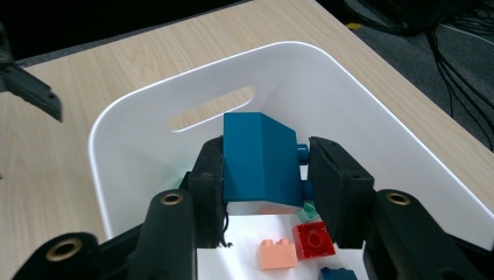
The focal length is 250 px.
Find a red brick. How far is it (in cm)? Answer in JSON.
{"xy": [313, 239], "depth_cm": 24.4}
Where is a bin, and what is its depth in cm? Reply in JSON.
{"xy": [333, 104], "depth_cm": 21.1}
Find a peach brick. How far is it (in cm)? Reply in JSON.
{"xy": [277, 254], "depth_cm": 22.5}
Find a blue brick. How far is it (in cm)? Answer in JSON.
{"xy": [260, 160], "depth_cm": 8.1}
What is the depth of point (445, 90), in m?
1.273
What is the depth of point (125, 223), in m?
0.145
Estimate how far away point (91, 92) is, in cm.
35.0
